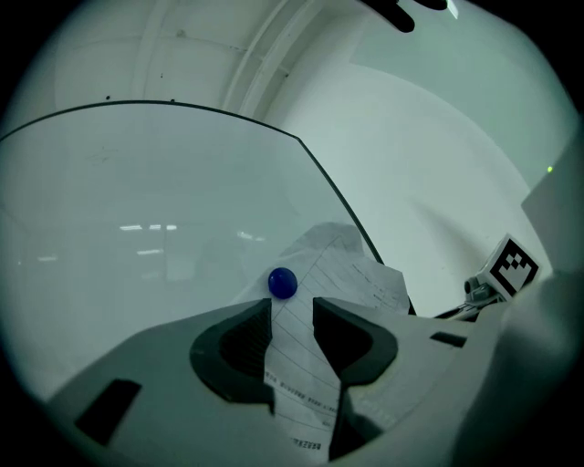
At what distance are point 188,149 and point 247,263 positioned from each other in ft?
0.626

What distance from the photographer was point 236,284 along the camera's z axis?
0.107 meters

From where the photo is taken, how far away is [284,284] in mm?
119

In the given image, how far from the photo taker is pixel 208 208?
130 mm

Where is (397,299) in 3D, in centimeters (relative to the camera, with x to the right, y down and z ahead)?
(16.7, 10.8, 17.7)

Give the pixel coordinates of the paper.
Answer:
[314,365]

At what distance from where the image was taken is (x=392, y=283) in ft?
0.625

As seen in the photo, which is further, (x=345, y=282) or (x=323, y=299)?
(x=345, y=282)

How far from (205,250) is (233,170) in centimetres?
12.9

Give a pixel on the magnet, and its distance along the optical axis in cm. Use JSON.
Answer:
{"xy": [283, 283], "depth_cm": 11.9}

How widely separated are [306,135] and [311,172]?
990 millimetres

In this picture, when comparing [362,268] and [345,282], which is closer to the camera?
[345,282]

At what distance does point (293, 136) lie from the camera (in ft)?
1.396

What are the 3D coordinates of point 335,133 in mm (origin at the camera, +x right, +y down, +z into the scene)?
(290, -684, 806)

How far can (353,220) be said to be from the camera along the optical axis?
0.967 ft

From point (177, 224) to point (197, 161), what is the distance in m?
0.105

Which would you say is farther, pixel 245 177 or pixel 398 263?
pixel 398 263

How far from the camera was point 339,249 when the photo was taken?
19.7cm

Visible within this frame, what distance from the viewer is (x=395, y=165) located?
0.548 m
